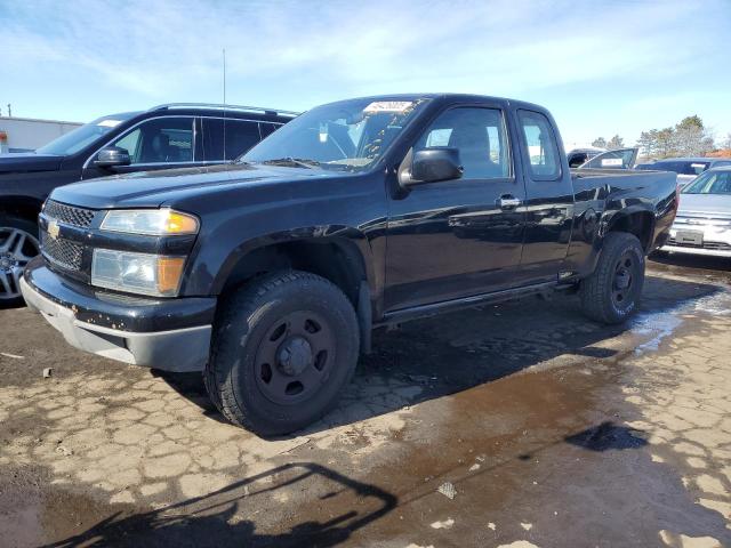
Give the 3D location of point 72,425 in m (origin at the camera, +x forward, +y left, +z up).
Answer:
(3.13, 1.59, -0.82)

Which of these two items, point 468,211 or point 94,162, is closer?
point 468,211

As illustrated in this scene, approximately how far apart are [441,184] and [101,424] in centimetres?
239

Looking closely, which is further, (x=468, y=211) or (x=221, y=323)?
(x=468, y=211)

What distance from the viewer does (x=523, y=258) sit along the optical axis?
4.19 metres

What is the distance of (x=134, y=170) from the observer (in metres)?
5.38

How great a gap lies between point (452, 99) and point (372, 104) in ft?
1.77

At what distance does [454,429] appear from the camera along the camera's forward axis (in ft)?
10.6

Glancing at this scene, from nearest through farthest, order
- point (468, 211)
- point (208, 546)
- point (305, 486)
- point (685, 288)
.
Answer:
point (208, 546), point (305, 486), point (468, 211), point (685, 288)

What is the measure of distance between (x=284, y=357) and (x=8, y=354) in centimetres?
240

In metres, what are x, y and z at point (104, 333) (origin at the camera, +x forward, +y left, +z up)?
(2.63, 1.19, -0.27)

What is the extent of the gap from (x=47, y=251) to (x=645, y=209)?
489 cm

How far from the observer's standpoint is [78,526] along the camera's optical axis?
2.30 metres

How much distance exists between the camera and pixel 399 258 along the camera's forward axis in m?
3.37

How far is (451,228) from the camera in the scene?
359 centimetres

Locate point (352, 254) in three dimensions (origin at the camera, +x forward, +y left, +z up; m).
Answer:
(3.20, 0.07, 0.11)

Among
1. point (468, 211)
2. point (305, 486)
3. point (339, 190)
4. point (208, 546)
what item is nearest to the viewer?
point (208, 546)

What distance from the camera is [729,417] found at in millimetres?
3475

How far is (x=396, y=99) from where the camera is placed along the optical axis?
152 inches

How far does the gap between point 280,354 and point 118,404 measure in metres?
1.16

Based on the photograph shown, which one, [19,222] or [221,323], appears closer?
[221,323]

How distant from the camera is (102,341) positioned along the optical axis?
106 inches

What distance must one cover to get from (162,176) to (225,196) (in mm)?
779
